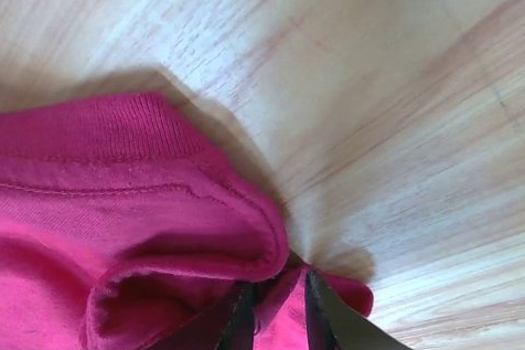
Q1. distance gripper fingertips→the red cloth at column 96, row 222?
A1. 6.4 centimeters

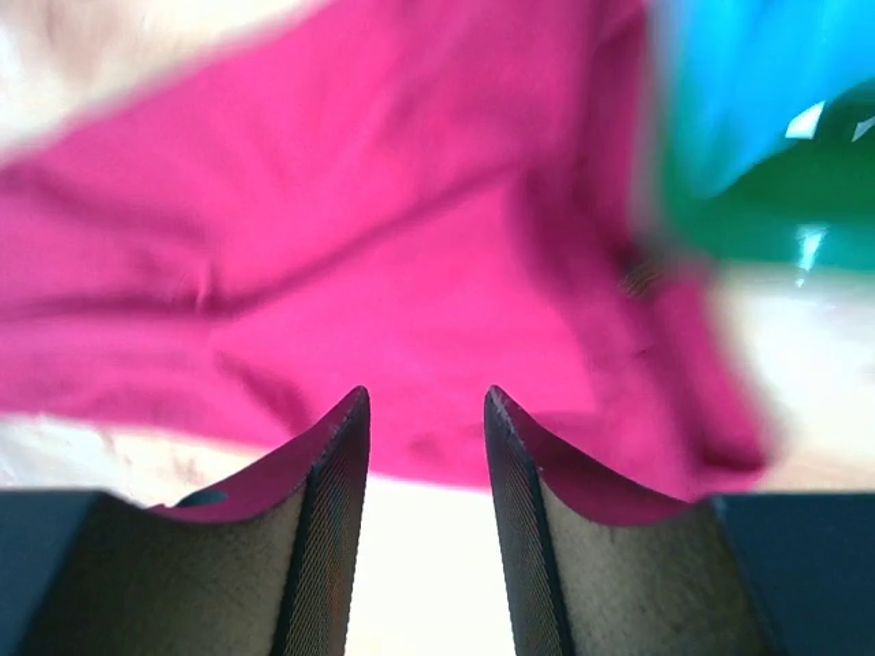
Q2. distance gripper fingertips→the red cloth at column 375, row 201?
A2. 9.3 centimeters

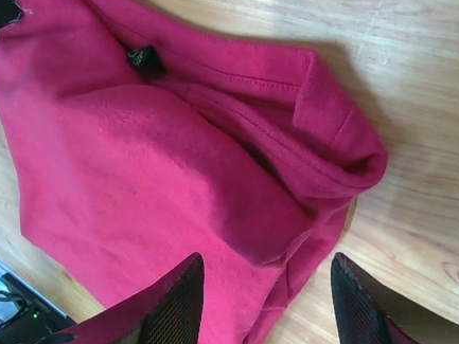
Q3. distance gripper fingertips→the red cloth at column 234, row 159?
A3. 3.9 centimeters

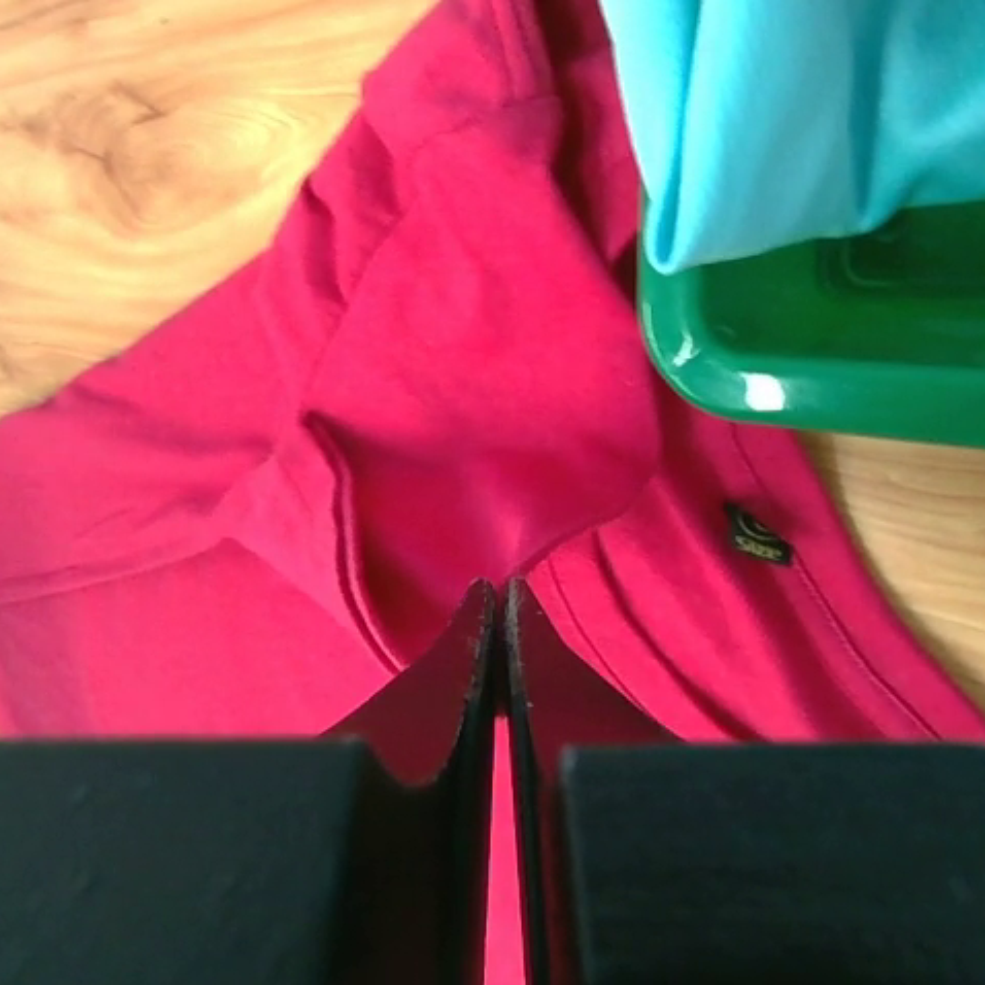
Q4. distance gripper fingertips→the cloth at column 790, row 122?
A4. 9.1 centimeters

